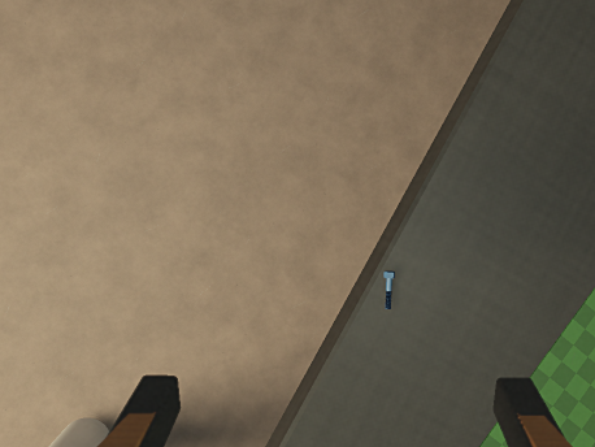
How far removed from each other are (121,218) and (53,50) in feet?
1.086

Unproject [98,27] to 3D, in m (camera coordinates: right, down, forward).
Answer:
(-0.366, -0.364, 0.933)

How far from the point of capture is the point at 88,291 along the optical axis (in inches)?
37.87

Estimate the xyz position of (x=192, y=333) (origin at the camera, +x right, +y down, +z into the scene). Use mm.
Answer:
(-196, 207, 976)

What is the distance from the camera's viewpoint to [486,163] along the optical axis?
23.9 cm

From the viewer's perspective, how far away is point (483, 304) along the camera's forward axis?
24.3 centimetres

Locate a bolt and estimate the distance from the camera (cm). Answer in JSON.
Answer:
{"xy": [389, 287], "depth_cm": 23.6}

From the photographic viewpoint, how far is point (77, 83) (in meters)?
0.938

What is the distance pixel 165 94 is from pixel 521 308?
840 mm

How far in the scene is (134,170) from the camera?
3.124 feet

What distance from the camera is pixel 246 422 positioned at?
99.1cm

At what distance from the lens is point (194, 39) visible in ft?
3.091

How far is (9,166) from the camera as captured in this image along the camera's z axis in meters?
0.942
